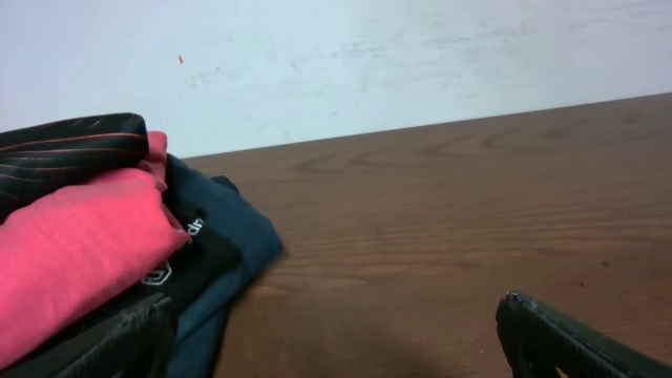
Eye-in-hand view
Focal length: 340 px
the spot at pixel column 45, row 68 camera depth: 21 inches
the spot at pixel column 227, row 222 depth: 12 inches
viewer distance to the spot at pixel column 463, row 75: 22 inches
the spot at pixel column 523, row 343 compared to the spot at pixel column 97, row 272, nearer: The spot at pixel column 523, row 343
estimated depth of the spot at pixel column 448, row 276: 12 inches
the spot at pixel column 184, row 204 camera depth: 12 inches
the spot at pixel column 97, row 272 distance from the spot at pixel column 184, row 204: 5 inches
